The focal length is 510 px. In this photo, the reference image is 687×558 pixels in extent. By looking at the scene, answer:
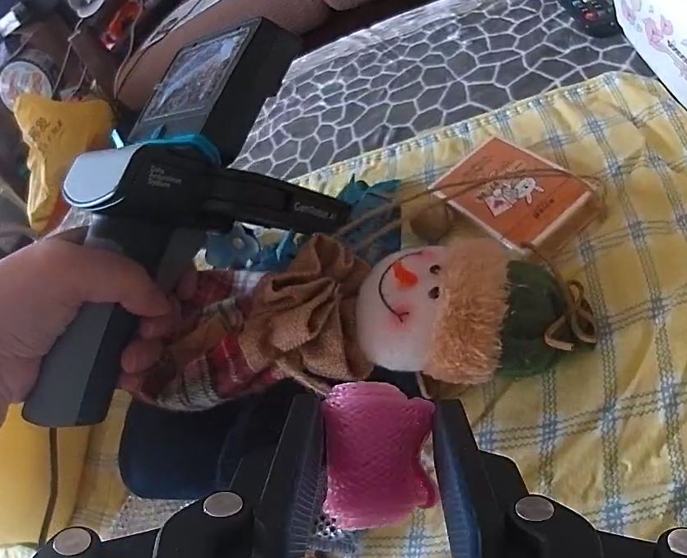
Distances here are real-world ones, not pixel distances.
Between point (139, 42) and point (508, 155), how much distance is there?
51.28 inches

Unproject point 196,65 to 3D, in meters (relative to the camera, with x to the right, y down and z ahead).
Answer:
(-0.076, -0.108, 0.234)

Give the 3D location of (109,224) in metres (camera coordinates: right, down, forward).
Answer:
(-0.097, -0.022, 0.193)

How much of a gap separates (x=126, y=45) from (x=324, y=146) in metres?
1.113

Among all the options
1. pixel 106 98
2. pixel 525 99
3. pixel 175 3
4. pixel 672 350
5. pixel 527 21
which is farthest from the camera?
pixel 175 3

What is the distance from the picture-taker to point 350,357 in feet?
0.696

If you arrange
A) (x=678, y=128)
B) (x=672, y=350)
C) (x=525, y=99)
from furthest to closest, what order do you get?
(x=525, y=99) → (x=678, y=128) → (x=672, y=350)

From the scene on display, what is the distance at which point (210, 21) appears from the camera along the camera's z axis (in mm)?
1042

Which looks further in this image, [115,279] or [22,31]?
[22,31]

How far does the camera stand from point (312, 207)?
9.18 inches

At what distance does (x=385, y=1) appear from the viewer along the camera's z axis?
3.056 feet

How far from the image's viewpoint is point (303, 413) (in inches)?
4.26

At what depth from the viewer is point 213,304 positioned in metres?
0.262

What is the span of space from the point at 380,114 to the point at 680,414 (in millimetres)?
337

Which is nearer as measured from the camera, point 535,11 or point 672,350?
point 672,350

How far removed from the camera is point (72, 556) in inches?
2.51

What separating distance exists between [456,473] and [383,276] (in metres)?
0.143

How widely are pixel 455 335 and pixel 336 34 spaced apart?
98.3cm

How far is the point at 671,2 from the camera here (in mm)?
206

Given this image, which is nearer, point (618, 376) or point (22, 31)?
point (618, 376)

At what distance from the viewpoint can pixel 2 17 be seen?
1391 millimetres

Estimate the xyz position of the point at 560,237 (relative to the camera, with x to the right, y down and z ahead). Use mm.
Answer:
(111, -21, 244)

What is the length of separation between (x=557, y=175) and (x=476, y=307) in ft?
0.367
